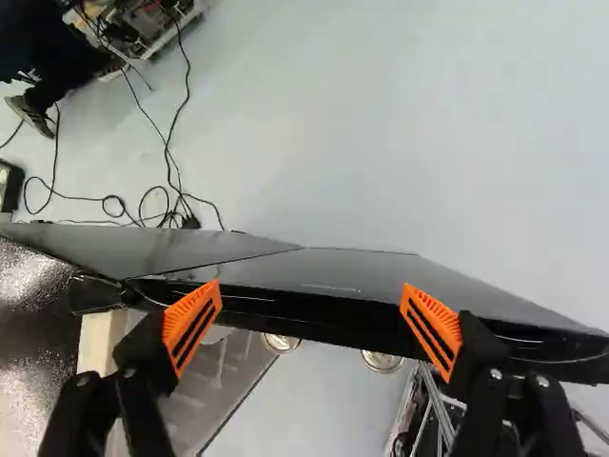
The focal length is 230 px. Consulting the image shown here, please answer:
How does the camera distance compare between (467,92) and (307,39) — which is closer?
(467,92)

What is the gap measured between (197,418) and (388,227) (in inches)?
34.32

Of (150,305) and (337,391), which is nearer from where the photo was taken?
(150,305)

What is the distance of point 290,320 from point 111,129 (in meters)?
1.830

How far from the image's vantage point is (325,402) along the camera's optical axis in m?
0.965

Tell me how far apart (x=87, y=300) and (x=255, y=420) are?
3.630ft

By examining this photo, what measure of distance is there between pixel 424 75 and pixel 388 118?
21.2 cm

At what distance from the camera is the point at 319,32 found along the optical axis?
1031 millimetres

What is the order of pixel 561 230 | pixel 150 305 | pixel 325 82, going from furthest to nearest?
pixel 325 82, pixel 561 230, pixel 150 305

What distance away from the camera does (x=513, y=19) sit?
32.54 inches

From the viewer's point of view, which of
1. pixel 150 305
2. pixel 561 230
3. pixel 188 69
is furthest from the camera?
pixel 188 69

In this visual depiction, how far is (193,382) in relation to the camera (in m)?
0.683

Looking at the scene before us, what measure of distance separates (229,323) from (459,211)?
93.1cm

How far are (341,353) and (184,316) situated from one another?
0.956 metres

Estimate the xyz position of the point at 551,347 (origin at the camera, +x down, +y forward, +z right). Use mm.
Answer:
(85, 170, 183)

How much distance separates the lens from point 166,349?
11.4 cm

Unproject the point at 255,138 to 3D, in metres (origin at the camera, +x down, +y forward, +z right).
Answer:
(-0.488, 1.117, -0.286)

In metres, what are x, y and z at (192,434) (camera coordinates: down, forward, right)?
(0.464, 0.527, -0.286)

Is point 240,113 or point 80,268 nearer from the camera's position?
point 80,268

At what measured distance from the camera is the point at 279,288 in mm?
228

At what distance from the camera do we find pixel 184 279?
26.2 centimetres

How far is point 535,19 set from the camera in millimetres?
806

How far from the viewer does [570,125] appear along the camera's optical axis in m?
0.779
